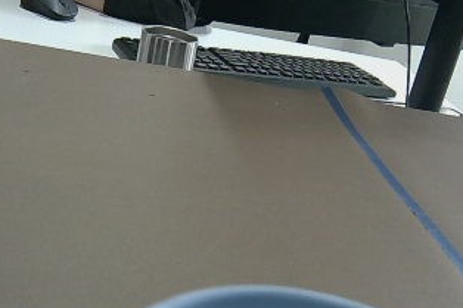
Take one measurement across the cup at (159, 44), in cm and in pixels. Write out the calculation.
True size ≈ 5.8 cm
Edge pixels: (139, 41), (195, 52)
Size in pixels = sqrt((195 - 139)^2 + (52 - 41)^2) = 57 px
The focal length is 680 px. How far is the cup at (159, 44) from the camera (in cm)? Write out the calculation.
Distance from the camera = focal length * true size / size in pixels = 680 * 5.8 / 57 = 69.2 cm
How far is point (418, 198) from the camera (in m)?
0.487
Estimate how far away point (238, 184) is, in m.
0.440
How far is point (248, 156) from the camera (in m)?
0.486
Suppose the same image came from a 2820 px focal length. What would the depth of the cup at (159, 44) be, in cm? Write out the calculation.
Distance from the camera = focal length * true size / size in pixels = 2820 * 5.8 / 57 = 286.9 cm
